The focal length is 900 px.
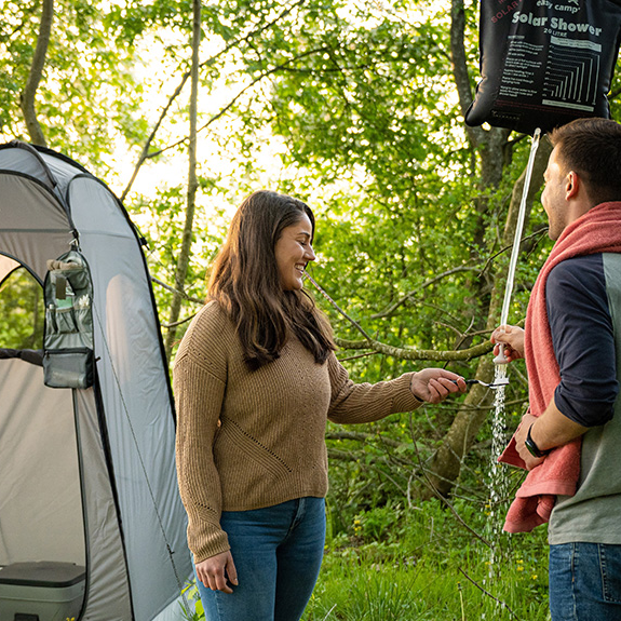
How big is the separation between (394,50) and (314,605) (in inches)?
194

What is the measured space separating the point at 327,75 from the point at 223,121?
1489 mm

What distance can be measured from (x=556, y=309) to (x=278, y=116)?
21.1 ft

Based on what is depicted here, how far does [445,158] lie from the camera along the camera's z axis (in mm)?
7007

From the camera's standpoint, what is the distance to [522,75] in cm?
224

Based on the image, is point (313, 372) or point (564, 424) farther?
point (313, 372)

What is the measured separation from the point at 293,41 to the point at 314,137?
0.82 m

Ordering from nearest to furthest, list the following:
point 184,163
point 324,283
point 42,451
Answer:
point 42,451, point 324,283, point 184,163

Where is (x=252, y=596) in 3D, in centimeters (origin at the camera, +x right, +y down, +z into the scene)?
(-13, 66, 204)

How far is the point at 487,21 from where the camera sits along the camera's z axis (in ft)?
7.56

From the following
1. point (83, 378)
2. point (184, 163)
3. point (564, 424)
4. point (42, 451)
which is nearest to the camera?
point (564, 424)

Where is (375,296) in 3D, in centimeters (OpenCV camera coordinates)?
(43, -9, 598)

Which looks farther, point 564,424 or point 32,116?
point 32,116

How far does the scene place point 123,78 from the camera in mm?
9583

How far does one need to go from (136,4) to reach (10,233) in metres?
4.70

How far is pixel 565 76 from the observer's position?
2.26m

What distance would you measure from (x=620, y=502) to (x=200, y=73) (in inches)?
264

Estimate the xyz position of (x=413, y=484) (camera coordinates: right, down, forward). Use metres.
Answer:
(0.61, 1.04, 5.37)

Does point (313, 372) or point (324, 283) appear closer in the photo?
point (313, 372)

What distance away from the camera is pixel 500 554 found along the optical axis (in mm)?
4145

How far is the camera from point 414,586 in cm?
382

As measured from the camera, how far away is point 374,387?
8.08 ft

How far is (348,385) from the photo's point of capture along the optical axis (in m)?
2.47
